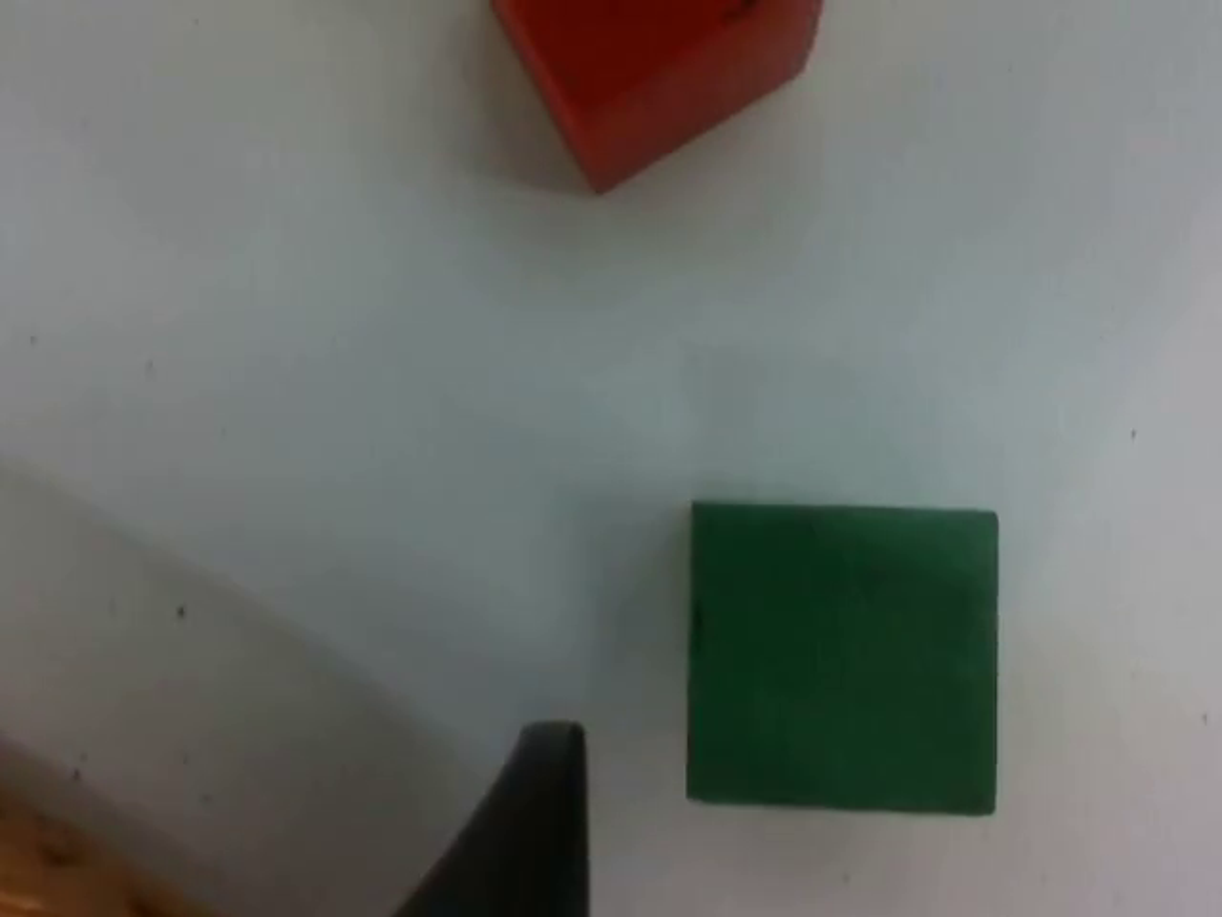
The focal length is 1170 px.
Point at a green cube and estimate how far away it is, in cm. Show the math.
Position in the image: (842, 679)
Endpoints: (690, 656), (995, 661)
Size in the image = √((995 − 690)² + (661 − 656)²) = 305 px
Physical size ≈ 4.9 cm
Distance from the camera = focal length × physical size ÷ size in the image = 1170 × 4.9 ÷ 305 = 18.8 cm
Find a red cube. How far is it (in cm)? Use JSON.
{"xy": [634, 75], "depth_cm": 19.7}
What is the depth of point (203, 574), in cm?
24.5
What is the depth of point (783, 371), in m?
0.239
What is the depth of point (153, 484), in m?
0.246
